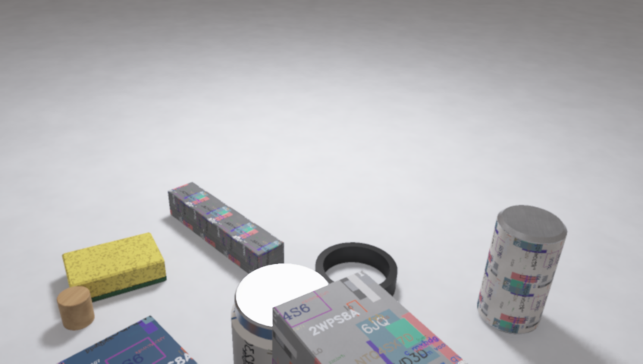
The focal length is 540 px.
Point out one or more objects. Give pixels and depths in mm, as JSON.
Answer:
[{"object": "sponge", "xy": [116, 266], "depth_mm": 590}, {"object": "cylinder", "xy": [76, 308], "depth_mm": 533}, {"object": "can", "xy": [520, 268], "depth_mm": 522}, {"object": "box", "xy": [225, 228], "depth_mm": 646}]

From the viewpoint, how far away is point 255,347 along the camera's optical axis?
42.7 centimetres

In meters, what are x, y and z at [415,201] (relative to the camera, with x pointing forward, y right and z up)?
(0.793, 0.138, -0.028)

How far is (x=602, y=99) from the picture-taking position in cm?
121.1

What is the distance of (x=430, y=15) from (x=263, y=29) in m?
0.631

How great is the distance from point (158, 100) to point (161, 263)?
1.921 feet

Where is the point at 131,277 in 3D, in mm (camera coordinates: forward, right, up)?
(591, -207, -104)

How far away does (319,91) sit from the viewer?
1189mm

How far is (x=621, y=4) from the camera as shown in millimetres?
2239

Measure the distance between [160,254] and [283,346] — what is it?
35.7 centimetres

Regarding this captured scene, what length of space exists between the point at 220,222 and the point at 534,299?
360 mm

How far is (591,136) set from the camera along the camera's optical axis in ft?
3.375

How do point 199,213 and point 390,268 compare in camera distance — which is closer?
point 390,268

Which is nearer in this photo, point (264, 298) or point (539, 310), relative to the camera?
point (264, 298)

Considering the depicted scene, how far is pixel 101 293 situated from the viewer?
1.908ft

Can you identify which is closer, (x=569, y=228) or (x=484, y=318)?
(x=484, y=318)

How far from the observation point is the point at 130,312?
0.571 metres

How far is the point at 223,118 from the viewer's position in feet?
3.398
